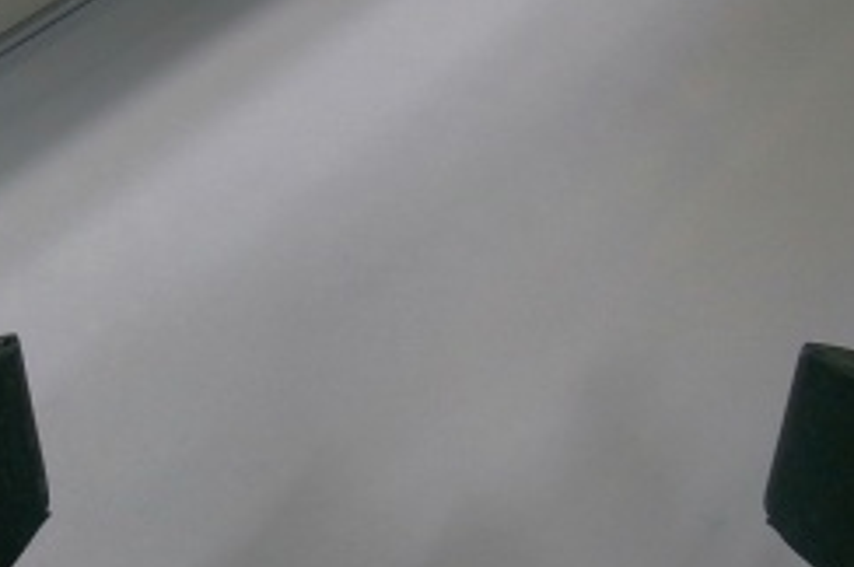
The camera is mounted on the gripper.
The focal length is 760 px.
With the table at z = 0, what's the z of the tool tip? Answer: 2.9cm.
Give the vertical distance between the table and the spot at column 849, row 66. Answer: 0.0cm.
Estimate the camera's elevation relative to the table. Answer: 12.8cm.
